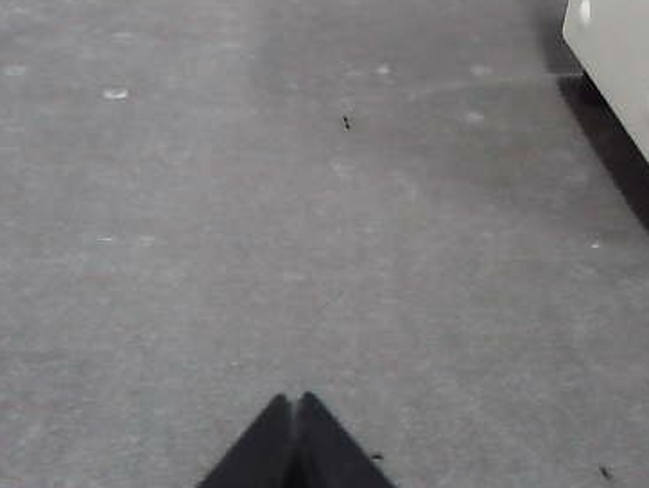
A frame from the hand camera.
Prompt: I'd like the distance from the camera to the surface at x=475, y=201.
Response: Approx. 41.0 centimetres.

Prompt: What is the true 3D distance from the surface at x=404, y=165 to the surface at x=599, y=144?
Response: Approx. 11.7 centimetres.

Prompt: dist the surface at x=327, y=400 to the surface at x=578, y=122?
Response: Approx. 27.6 centimetres.

